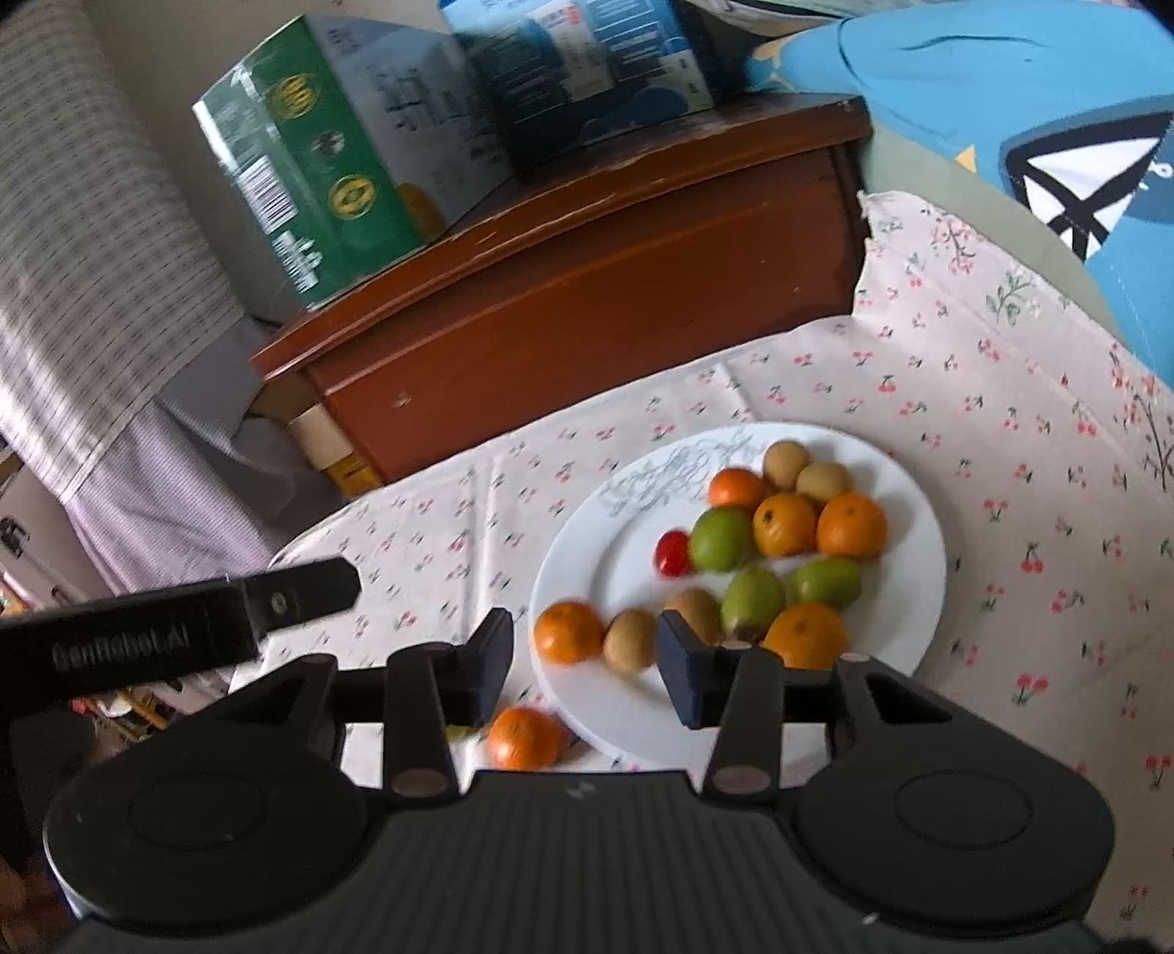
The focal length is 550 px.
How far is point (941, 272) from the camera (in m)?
0.25
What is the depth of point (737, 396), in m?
0.36
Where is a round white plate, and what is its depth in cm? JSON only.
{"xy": [910, 506], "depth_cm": 22.5}
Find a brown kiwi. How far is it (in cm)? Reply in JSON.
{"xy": [630, 640], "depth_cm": 22.8}
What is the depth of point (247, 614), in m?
0.12
